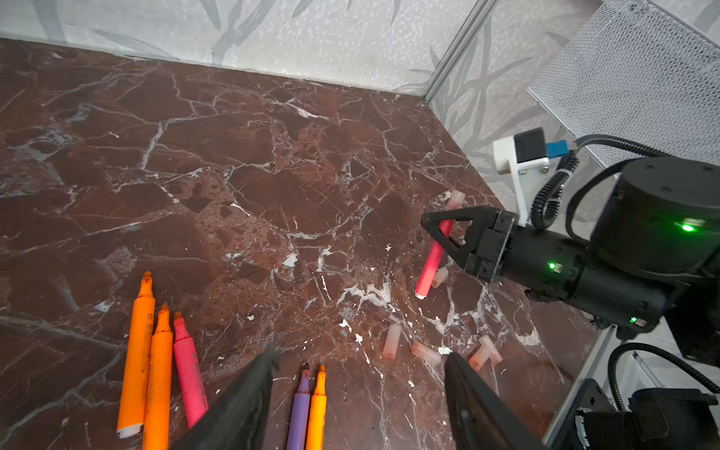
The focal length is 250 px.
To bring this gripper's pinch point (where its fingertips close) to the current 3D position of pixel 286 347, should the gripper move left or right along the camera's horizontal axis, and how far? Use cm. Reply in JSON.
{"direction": "left", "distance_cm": 7.7}

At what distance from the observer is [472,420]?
0.240ft

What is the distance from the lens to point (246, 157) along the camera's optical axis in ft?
1.232

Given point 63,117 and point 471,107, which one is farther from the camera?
point 471,107

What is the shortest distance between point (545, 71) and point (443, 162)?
0.268 metres

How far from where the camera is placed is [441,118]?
81.5 cm

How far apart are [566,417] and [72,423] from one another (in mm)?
568

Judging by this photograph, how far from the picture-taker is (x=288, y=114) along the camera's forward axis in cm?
46.6

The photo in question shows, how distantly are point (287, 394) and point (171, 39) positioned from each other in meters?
0.536

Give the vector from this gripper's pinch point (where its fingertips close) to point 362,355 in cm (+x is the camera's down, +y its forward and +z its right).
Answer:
(9.5, 20.6, 0.5)

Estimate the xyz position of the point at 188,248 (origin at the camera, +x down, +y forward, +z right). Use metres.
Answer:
(0.025, 0.278, -0.189)

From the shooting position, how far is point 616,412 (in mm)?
341

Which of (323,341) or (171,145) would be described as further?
(171,145)

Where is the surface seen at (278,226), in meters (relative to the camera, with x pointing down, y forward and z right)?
(0.003, 0.340, -0.108)

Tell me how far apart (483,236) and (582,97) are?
531mm

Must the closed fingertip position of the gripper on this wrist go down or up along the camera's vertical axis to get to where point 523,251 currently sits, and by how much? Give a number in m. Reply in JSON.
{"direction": "up", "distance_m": 0.026}

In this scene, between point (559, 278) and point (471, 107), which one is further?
point (471, 107)

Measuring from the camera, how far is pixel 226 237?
303 mm

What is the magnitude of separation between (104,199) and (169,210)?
0.058 metres

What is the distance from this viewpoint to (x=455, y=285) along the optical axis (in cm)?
42.5

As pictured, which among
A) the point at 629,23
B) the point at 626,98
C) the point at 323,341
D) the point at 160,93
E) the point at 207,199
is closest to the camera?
the point at 323,341

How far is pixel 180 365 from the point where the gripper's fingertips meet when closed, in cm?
20.6

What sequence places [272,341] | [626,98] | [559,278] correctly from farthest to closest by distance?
[626,98]
[272,341]
[559,278]

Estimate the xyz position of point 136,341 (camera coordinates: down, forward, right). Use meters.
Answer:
(0.092, 0.211, -0.187)

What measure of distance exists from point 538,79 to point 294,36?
1.691 feet

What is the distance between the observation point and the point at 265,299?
28.6cm

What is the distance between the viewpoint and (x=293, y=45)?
52.0 cm
